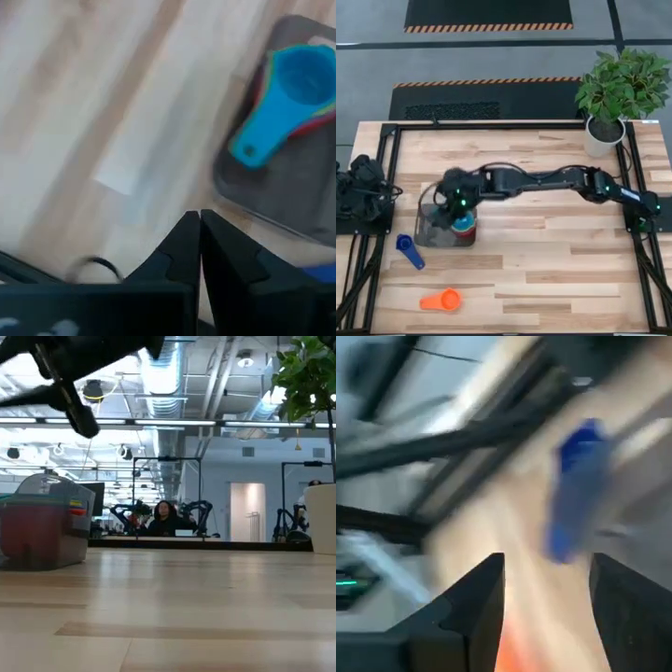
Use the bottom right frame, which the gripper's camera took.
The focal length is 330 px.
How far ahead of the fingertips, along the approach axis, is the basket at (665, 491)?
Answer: 5.8 in
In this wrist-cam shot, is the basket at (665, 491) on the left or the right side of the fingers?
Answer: right
